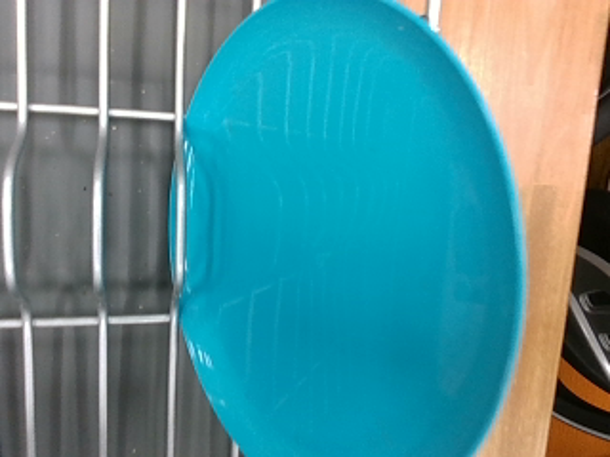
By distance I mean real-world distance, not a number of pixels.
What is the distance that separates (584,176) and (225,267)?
9.77 inches

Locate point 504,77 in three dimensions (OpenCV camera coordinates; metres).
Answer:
(0.112, -0.089, 0.347)

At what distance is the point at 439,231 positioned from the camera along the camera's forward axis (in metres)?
0.168

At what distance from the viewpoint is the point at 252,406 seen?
0.241 m

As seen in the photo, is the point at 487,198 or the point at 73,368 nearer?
the point at 487,198

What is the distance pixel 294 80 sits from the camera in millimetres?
206

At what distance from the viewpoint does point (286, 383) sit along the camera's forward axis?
0.227 meters

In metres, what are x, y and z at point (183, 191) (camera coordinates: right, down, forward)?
(-0.051, -0.014, 0.227)

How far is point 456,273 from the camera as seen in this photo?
164mm

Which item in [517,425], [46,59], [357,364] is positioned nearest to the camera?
[357,364]

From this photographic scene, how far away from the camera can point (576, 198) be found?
37.4cm

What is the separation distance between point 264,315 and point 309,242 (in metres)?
0.042

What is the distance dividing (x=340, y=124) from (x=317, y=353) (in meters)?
0.083

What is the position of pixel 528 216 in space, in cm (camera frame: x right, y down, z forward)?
(13.4, -0.7, 36.7)

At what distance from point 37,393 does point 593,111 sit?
0.351m

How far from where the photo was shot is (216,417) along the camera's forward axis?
0.295 metres

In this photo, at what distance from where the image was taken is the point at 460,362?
16.4 cm

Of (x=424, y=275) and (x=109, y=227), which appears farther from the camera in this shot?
(x=109, y=227)

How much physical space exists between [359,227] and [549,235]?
0.225 meters

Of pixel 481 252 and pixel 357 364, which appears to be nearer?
pixel 481 252

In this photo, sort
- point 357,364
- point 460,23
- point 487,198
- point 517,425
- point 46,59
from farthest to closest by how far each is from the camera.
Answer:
point 517,425
point 460,23
point 46,59
point 357,364
point 487,198

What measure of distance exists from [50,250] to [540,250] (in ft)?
0.934

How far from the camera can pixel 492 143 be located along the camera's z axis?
0.149 metres
